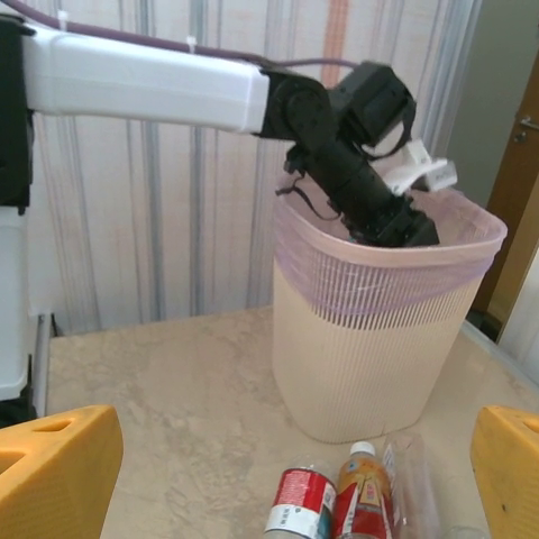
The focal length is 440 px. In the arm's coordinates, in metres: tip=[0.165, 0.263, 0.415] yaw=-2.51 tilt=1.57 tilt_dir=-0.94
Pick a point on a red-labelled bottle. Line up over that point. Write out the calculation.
Red-labelled bottle: pixel (302, 504)
Where the gripper would land: below the picture
Gap right in the picture ~ 0.042 m
Gap up in the picture ~ 0.211 m
Picture right, in the arm's axes = (cos(yaw), sin(yaw)) = (cos(-2.51), sin(-2.51)) = (-0.807, -0.590)
Picture up, in the arm's axes = (-sin(yaw), cos(yaw)) = (0.590, -0.807)
Move = gap right * picture right + gap up * picture up = 0.042 * (-0.807, -0.590) + 0.211 * (0.590, -0.807) = (0.091, -0.195) m
Target = tip + move = (0.165, 0.263) + (0.091, -0.195) = (0.256, 0.068) m
Length of the move = sqrt(0.091**2 + (-0.195)**2) = 0.215 m
Already lined up (within 0.02 m)? 0.215 >= 0.02, so no
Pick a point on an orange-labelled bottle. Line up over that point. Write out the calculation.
Orange-labelled bottle: pixel (362, 499)
Where the gripper would land: below the picture
Gap right in the picture ~ 0.103 m
Gap up in the picture ~ 0.226 m
Picture right, in the arm's axes = (cos(yaw), sin(yaw)) = (cos(-2.51), sin(-2.51)) = (-0.807, -0.590)
Picture up, in the arm's axes = (-sin(yaw), cos(yaw)) = (0.590, -0.807)
Move = gap right * picture right + gap up * picture up = 0.103 * (-0.807, -0.590) + 0.226 * (0.590, -0.807) = (0.050, -0.243) m
Target = tip + move = (0.165, 0.263) + (0.050, -0.243) = (0.215, 0.020) m
Length of the move = sqrt(0.050**2 + (-0.243)**2) = 0.248 m
Already lined up (within 0.02 m)? 0.248 >= 0.02, so no
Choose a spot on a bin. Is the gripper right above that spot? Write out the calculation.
Bin: pixel (376, 337)
Where the gripper would land: below the picture
Gap right in the picture ~ 0.110 m
Gap up in the picture ~ 0.335 m
Picture right, in the arm's axes = (cos(yaw), sin(yaw)) = (cos(-2.51), sin(-2.51)) = (-0.807, -0.590)
Picture up, in the arm's axes = (-sin(yaw), cos(yaw)) = (0.590, -0.807)
Move = gap right * picture right + gap up * picture up = 0.110 * (-0.807, -0.590) + 0.335 * (0.590, -0.807) = (0.109, -0.335) m
Target = tip + move = (0.165, 0.263) + (0.109, -0.335) = (0.274, -0.072) m
Length of the move = sqrt(0.109**2 + (-0.335)**2) = 0.352 m
Lined up (within 0.02 m)? 0.352 >= 0.02, so no
